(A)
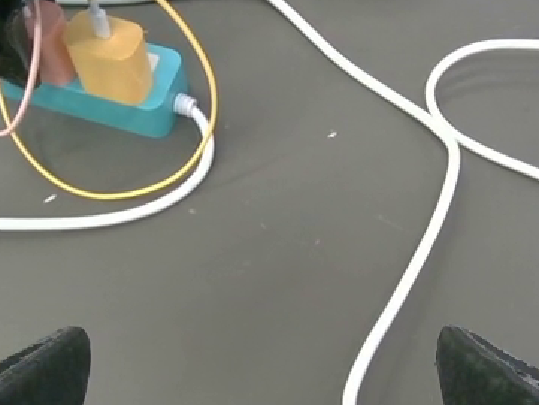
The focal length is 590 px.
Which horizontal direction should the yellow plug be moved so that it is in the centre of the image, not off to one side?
right

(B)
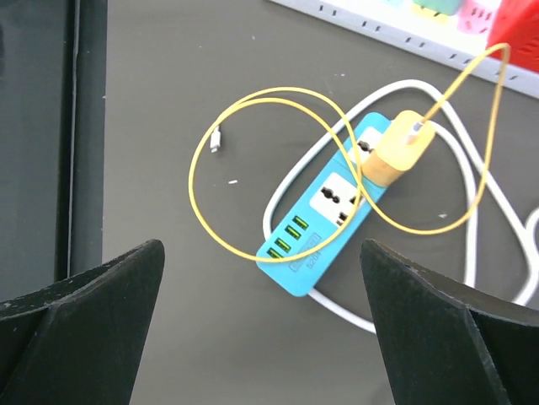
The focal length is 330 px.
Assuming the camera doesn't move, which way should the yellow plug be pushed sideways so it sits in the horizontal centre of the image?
left

